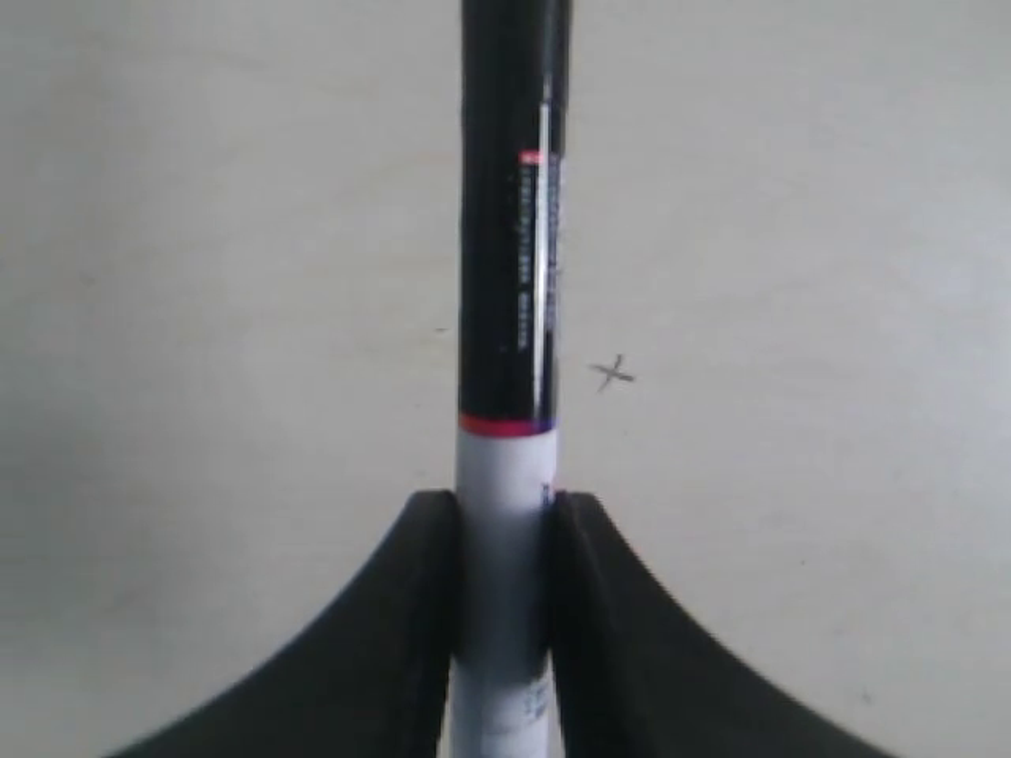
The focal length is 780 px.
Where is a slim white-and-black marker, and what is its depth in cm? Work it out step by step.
Pixel: (514, 38)
Endpoints: (460, 378), (557, 379)
Apparent span = √((557 - 460)² + (379 - 378)²) = 97 px
Real span ≈ 1.3 cm
Depth = focal length · real span / apparent span = 780 · 1.3 / 97 = 10.5 cm
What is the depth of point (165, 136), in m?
0.148
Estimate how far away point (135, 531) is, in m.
0.158
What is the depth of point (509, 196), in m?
0.097
